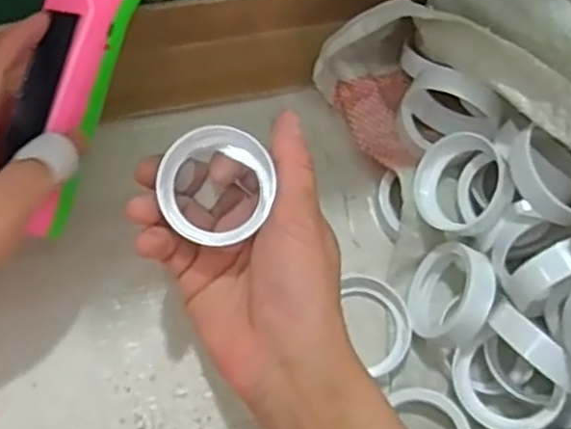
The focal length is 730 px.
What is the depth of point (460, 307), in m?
0.37
